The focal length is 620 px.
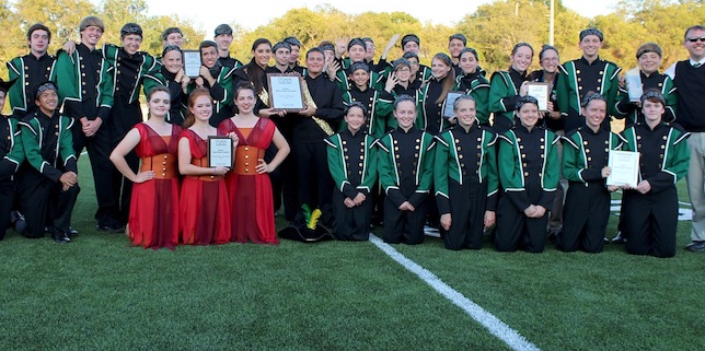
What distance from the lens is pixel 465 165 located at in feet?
20.1

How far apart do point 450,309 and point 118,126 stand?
439 centimetres

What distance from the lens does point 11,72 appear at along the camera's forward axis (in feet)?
20.0

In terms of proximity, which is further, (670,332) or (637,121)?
(637,121)

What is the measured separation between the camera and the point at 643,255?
5.92 meters

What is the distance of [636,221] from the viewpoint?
235 inches

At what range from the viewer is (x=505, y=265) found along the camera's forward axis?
534 cm

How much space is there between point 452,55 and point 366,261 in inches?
167

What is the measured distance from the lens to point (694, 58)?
6.19m

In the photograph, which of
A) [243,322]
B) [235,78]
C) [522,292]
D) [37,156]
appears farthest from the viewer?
[235,78]

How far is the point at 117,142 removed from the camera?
6692 mm

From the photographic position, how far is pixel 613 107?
6.90m

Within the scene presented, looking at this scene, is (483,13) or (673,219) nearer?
(673,219)

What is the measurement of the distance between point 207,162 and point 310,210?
1.39 metres

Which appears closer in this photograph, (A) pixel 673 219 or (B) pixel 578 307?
(B) pixel 578 307

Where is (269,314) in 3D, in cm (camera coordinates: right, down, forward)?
(-51, 85, 382)

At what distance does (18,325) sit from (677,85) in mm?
6094

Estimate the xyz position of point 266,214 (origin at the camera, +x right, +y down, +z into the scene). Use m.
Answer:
(-0.86, 0.39, 6.16)

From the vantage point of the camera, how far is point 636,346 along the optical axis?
3.49m

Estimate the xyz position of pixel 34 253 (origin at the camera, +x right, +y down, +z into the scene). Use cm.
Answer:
(-275, 67, 528)

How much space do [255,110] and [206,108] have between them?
91 cm

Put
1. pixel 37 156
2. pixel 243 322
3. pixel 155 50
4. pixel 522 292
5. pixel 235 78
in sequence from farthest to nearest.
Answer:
pixel 155 50 > pixel 235 78 > pixel 37 156 > pixel 522 292 > pixel 243 322

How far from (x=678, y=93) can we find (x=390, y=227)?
10.3 ft
